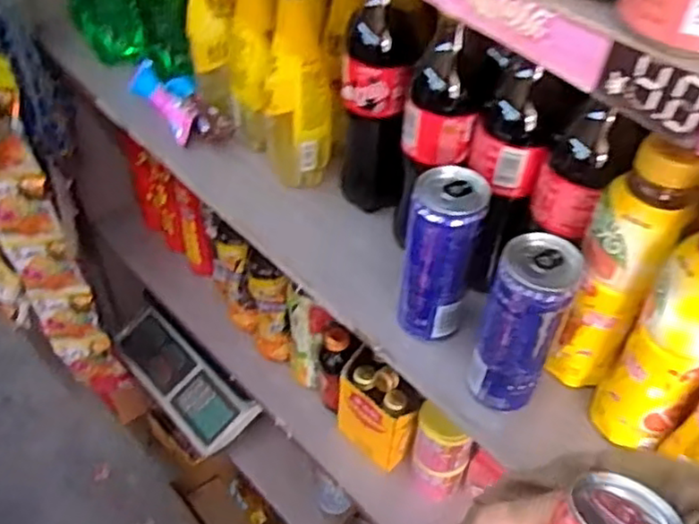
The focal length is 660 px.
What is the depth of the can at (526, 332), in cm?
49.7
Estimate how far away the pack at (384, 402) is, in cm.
81.4
